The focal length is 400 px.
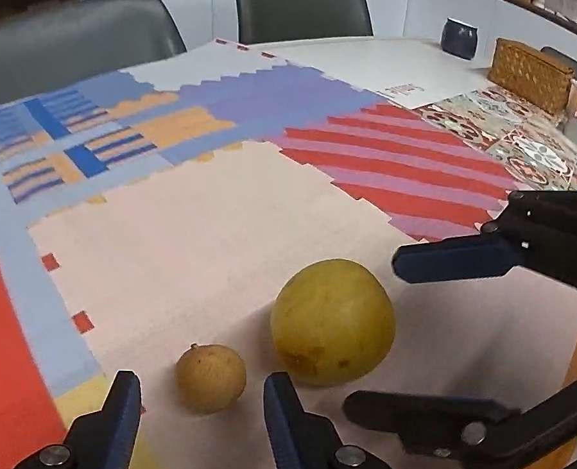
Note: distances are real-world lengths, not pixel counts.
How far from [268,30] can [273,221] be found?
2.230ft

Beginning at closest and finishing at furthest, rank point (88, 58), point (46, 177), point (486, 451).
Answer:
point (486, 451)
point (46, 177)
point (88, 58)

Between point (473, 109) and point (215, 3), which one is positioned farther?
point (215, 3)

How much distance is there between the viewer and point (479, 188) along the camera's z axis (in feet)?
1.014

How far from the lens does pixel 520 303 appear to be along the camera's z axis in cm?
21.3

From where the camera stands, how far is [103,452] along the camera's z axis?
0.071 metres

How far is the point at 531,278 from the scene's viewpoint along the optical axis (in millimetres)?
233

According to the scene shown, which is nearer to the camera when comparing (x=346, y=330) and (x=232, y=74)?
(x=346, y=330)

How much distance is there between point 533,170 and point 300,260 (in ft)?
1.076

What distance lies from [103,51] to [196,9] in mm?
655

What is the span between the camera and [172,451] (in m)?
0.124

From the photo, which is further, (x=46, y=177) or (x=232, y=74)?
(x=232, y=74)

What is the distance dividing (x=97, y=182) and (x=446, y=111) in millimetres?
410

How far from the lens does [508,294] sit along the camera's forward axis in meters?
0.217

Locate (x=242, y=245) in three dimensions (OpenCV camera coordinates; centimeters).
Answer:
(-2.5, 0.6, 21.6)

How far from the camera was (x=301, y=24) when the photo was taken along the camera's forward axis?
0.795m

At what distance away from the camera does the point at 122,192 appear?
24.3cm

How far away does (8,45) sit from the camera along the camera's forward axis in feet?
1.208

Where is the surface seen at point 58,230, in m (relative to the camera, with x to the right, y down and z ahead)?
(-0.136, -0.005, 0.207)

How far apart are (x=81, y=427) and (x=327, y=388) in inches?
4.07

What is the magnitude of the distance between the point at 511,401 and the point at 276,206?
6.95 inches

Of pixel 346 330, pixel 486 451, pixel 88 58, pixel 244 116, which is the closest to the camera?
pixel 486 451

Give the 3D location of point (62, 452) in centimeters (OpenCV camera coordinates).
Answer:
(-4.7, 4.7, 6.5)
